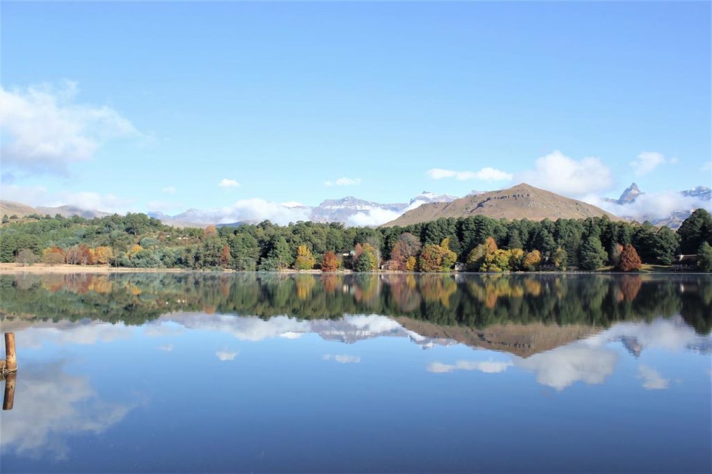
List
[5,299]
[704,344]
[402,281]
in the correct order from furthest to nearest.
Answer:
[402,281] → [5,299] → [704,344]

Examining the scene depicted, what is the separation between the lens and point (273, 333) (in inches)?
1117

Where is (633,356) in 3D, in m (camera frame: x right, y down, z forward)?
(10.47, 4.53, 21.47)

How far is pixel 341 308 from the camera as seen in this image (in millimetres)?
40406

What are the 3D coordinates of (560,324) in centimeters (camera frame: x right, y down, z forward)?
(1094, 470, 3034)

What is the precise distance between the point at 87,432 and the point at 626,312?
33653mm

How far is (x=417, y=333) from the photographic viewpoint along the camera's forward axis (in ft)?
91.4

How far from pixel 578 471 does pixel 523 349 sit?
12.5m

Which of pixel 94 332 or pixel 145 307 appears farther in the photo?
pixel 145 307

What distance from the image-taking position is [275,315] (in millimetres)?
36719

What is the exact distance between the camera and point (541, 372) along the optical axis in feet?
61.0

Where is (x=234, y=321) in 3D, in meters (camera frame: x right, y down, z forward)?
(-7.10, 4.94, 33.22)

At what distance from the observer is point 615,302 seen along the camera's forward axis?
144 ft

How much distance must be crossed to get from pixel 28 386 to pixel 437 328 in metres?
18.8

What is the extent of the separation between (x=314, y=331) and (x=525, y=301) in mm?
21106

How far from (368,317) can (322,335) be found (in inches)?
305

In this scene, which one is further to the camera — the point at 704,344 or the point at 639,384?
the point at 704,344

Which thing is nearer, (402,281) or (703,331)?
(703,331)

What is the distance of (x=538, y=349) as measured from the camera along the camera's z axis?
74.5ft

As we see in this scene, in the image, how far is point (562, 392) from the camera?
16.2 metres

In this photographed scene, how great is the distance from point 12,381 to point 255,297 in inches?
1281

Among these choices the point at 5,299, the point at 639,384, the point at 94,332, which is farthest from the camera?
the point at 5,299

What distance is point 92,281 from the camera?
74438 mm
